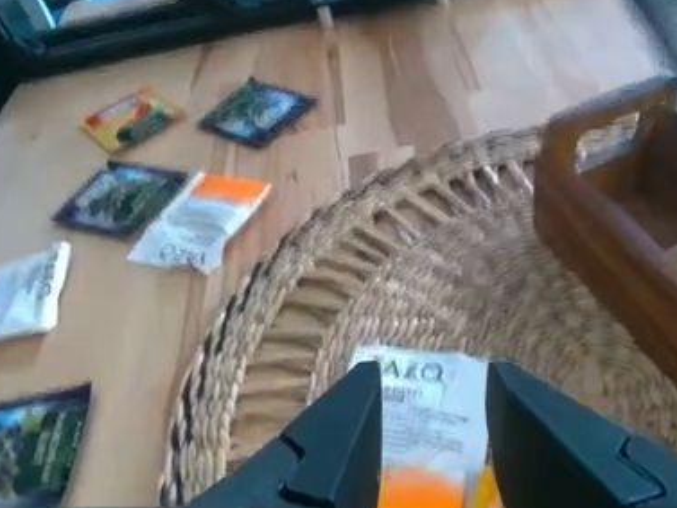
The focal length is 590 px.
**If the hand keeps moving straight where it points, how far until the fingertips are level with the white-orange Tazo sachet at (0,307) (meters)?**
0.221 m from the fingertips.

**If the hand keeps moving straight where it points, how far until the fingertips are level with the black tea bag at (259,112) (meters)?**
0.367 m from the fingertips.

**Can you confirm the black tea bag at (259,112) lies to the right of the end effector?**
No.

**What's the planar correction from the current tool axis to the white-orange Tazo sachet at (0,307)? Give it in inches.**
Move the gripper 9.5 in to the left and 3.1 in down.

